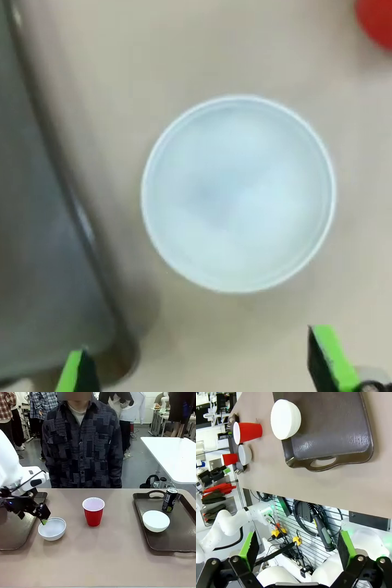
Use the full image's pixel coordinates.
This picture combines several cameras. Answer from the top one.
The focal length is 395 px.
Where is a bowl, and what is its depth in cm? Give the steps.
Pixel: (239, 195)
Opposite edges: (238, 95), (238, 293)
Size in pixels = 293 − 95 = 198 px
Physical size ≈ 13.7 cm
Depth = focal length × physical size / size in pixels = 395 × 13.7 / 198 = 27.3 cm
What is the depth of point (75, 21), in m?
0.261
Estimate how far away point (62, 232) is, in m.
0.268
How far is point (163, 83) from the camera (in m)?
0.268
